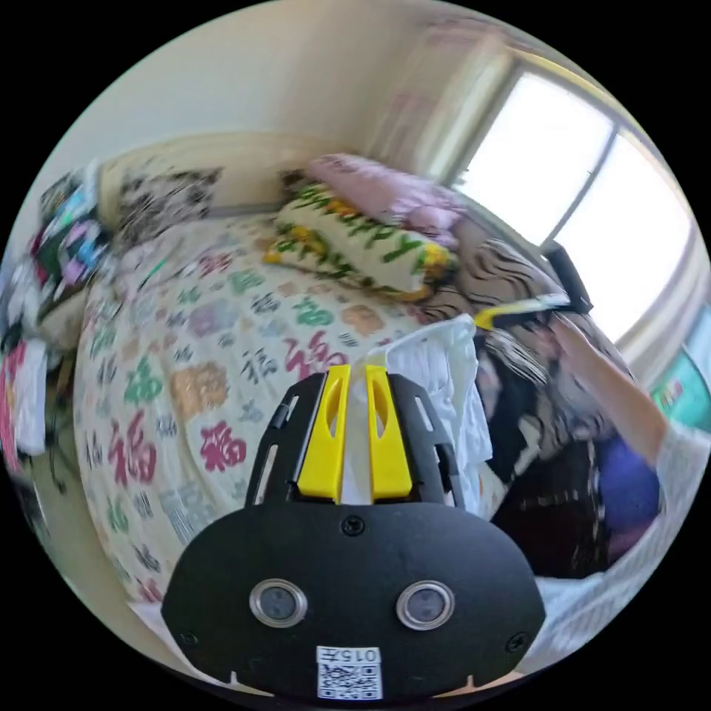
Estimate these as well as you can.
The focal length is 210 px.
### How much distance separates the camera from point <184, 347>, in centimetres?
47.7 centimetres

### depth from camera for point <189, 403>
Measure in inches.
15.9 inches

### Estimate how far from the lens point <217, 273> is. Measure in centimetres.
67.1 centimetres

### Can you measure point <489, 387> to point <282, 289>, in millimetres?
819 millimetres

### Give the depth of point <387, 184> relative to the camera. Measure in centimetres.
64.3 centimetres

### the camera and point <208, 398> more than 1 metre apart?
no

